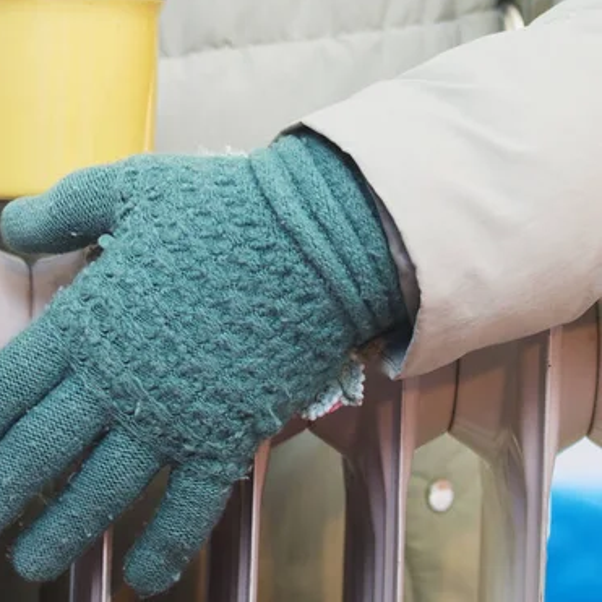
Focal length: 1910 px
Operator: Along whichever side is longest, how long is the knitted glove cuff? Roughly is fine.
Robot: It comes to about 8 centimeters.
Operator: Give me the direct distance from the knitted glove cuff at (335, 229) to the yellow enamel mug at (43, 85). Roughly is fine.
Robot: It comes to 13 centimeters.
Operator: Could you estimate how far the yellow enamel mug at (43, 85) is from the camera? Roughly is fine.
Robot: 76 centimeters or so.
